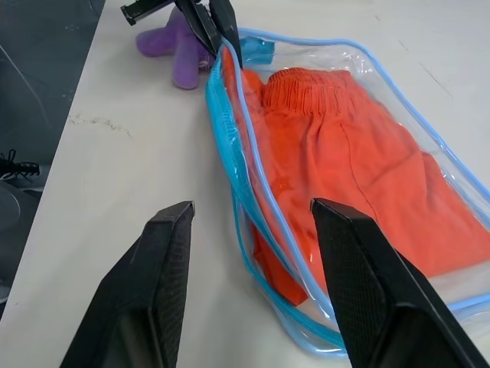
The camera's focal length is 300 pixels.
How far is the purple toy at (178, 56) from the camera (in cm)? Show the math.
True size ≈ 6.5 cm
Opposite edges: (158, 28), (198, 83)
Size in pixels = √((198 - 158)² + (83 - 28)²) = 68 px
Depth = focal length × true size / size in pixels = 300 × 6.5 / 68 = 28.7 cm
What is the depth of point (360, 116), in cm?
24.9
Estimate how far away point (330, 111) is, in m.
0.238
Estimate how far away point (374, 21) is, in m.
0.475
